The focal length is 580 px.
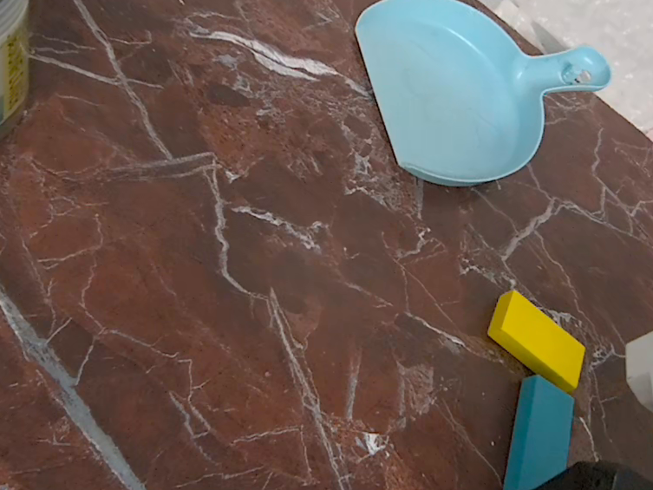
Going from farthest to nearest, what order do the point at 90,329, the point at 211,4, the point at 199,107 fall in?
the point at 211,4 → the point at 199,107 → the point at 90,329

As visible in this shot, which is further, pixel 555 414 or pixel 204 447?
pixel 555 414

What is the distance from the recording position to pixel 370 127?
39.0 centimetres

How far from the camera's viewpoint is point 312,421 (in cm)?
30.4

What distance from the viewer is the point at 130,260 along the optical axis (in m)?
0.293

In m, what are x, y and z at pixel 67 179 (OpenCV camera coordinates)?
(-0.130, -0.032, 0.294)

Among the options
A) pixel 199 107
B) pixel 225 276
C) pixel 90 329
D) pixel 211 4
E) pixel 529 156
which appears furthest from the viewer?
pixel 529 156

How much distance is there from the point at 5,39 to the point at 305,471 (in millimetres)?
225

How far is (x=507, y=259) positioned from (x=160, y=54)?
0.842 ft

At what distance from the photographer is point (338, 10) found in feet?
1.363

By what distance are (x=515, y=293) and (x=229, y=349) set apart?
18.4cm

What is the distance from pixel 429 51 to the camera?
435mm

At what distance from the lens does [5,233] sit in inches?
10.76

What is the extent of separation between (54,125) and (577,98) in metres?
0.415

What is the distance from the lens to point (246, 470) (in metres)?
0.282

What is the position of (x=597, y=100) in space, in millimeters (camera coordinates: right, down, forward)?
(242, -122, 510)

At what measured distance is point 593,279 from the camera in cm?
42.7

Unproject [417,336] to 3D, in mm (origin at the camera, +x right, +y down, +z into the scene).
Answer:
(54, 49, 348)

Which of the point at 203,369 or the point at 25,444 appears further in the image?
the point at 203,369

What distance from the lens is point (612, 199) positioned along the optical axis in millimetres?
469

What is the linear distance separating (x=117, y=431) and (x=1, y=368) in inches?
2.16

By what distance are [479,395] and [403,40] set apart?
24.1 cm

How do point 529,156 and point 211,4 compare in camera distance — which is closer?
point 211,4
